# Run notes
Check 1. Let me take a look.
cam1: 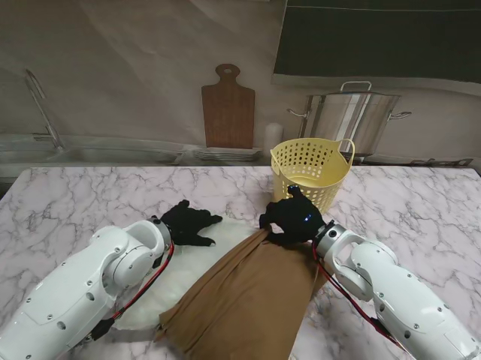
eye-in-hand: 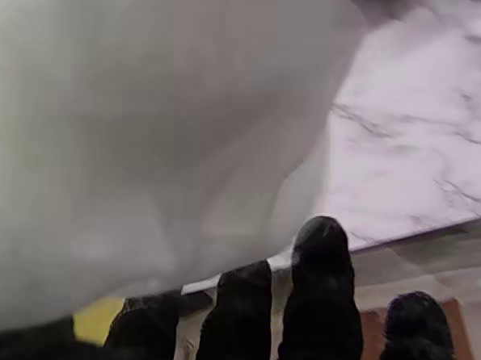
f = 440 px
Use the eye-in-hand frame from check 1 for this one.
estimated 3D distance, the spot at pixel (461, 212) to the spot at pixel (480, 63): 206 millimetres
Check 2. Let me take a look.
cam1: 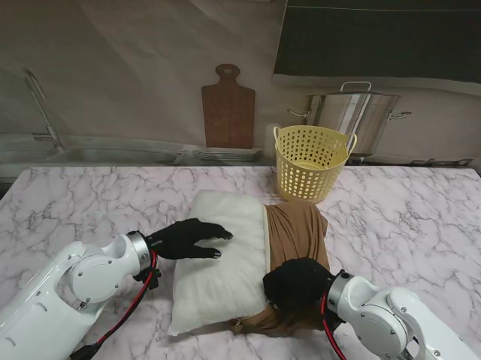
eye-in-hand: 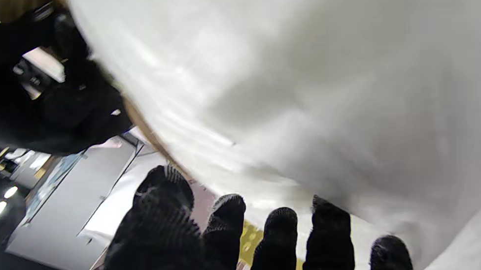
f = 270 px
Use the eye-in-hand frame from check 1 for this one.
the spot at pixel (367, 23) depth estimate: 184 millimetres
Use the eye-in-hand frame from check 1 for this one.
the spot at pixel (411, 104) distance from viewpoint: 239 millimetres
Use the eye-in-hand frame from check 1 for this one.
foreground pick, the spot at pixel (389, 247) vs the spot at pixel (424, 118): the spot at pixel (424, 118)
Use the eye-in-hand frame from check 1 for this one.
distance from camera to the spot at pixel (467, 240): 435 millimetres
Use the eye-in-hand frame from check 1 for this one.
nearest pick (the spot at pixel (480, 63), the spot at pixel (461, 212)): the spot at pixel (480, 63)
